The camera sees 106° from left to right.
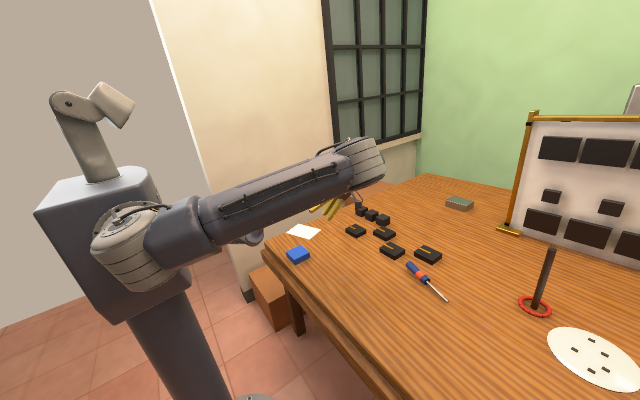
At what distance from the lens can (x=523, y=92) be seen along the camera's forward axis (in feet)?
5.958

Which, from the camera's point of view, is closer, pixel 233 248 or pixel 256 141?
pixel 256 141

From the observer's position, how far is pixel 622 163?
2.766ft

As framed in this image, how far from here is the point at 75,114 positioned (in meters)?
0.485

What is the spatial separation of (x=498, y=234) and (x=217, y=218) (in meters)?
1.350

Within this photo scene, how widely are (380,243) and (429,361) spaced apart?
2.003 ft

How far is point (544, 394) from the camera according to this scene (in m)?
0.603

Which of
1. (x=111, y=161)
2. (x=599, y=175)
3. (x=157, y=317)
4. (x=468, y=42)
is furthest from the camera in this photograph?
(x=468, y=42)

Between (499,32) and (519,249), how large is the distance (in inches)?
67.29

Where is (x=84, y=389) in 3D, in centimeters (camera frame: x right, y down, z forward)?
(-145.6, 117.2, 149.7)

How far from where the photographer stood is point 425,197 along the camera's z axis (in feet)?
5.595

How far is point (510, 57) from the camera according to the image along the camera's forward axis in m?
1.814

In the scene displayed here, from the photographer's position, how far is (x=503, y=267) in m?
1.010

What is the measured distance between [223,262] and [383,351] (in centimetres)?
218.3

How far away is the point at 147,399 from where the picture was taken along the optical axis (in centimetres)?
140.2

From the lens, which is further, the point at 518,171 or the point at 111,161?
the point at 518,171

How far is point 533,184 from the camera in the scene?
43.12 inches

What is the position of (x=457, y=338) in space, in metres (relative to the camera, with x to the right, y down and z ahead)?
(0.430, 0.433, 0.757)

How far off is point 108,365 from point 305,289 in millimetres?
1636

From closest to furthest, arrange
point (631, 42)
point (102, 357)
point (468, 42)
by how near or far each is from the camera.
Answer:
point (631, 42)
point (102, 357)
point (468, 42)

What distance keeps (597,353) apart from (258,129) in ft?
5.878

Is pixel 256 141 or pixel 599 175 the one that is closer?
pixel 599 175

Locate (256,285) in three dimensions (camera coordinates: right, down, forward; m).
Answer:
(-0.463, 0.623, 1.765)
